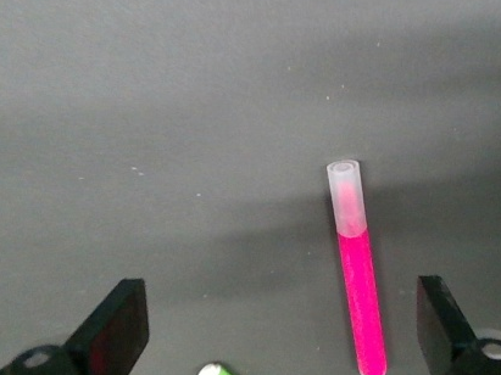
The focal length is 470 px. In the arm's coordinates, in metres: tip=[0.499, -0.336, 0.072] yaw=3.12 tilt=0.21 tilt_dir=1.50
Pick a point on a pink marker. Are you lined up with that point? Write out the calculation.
Pink marker: at (358, 287)
Where the gripper would land: (294, 209)
Offset right in the image ≈ 0.033 m
Offset up in the image ≈ -0.043 m
Image right, in the arm's axes = (cos(yaw), sin(yaw)) = (cos(3.12), sin(3.12)) = (-1.000, 0.022)
Image up, in the arm's axes = (-sin(yaw), cos(yaw)) = (-0.022, -1.000)
Move = offset right · image right + offset up · image up = 0.033 · (-1.000, 0.022) + (-0.043) · (-0.022, -1.000) = (-0.032, 0.044) m
Target = tip + move = (0.499, -0.336) + (-0.032, 0.044) = (0.467, -0.292) m
Length of the move = √((-0.032)² + 0.044²) = 0.054 m
Lined up (within 0.02 m)? 0.054 ≥ 0.02, so no
